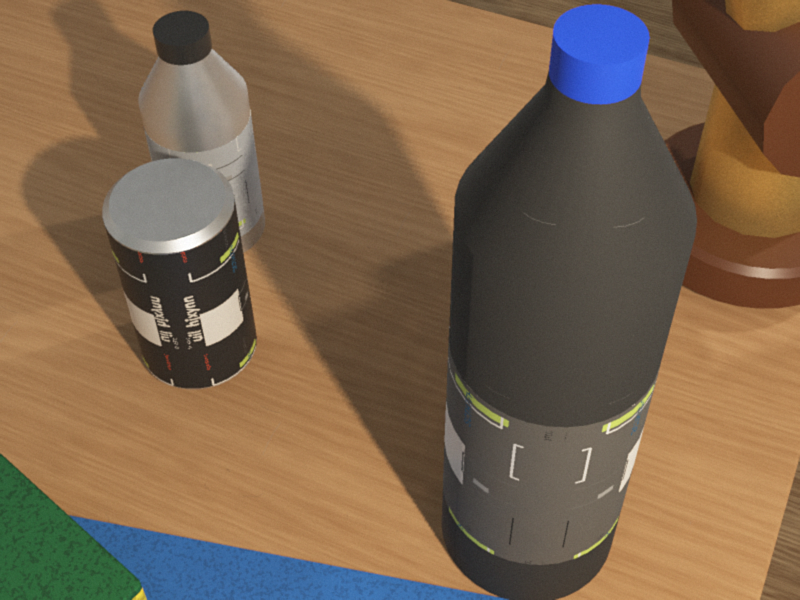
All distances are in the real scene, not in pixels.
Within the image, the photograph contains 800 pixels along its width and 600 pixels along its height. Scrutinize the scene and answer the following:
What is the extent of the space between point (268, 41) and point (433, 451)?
36.9 cm

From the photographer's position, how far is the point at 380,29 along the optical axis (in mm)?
877

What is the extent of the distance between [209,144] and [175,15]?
0.07 m

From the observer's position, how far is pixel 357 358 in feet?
2.25

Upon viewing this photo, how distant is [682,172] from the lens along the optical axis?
0.73 m

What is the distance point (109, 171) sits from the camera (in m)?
0.78

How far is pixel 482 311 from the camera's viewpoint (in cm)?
43.7

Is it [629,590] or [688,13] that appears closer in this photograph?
[629,590]

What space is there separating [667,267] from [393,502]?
0.853ft

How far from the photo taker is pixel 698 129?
0.76m

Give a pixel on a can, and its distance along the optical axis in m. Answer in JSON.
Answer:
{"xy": [182, 271], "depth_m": 0.591}

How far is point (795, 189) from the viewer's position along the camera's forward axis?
0.67 meters

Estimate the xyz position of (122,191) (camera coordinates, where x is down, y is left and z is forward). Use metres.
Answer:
(-0.055, 0.139, 0.601)

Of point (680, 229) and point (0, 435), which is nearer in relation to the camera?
point (680, 229)

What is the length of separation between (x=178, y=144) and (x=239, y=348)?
11.7 centimetres

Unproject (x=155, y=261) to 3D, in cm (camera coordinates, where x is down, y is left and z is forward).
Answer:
(-1.9, 11.9, 58.4)

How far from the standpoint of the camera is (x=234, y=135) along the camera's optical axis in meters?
0.67

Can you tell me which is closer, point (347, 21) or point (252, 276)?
point (252, 276)
